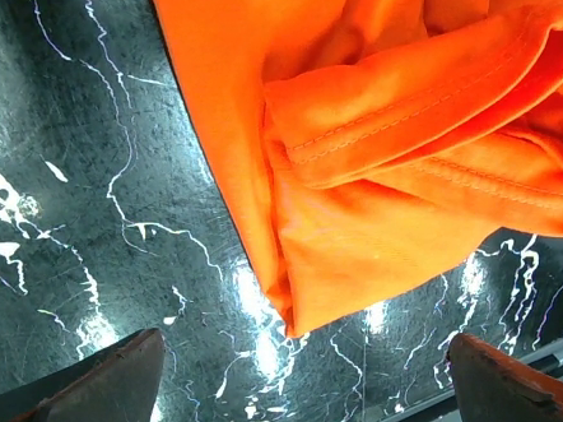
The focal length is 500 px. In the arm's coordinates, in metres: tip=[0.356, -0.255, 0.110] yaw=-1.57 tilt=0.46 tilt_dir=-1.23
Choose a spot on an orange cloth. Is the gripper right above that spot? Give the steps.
Orange cloth: at (390, 112)
Going straight down, the gripper lands at: (224, 196)
Error right in the image ≈ 0.056 m
Error up in the image ≈ 0.039 m
Image right, in the arm's axes = (cos(yaw), sin(yaw)) = (cos(-1.57), sin(-1.57)) = (0.001, -1.000)
Image up, in the arm's axes = (-sin(yaw), cos(yaw)) = (1.000, 0.001)
Move = error right × image right + error up × image up = 0.056 × (0.001, -1.000) + 0.039 × (1.000, 0.001) = (0.039, -0.056) m
Target = tip + move = (0.356, -0.255) + (0.039, -0.056) = (0.395, -0.311) m
Distance to move = √(0.039² + (-0.056)²) = 0.068 m
Lined up (within 0.02 m)? 0.068 ≥ 0.02, so no
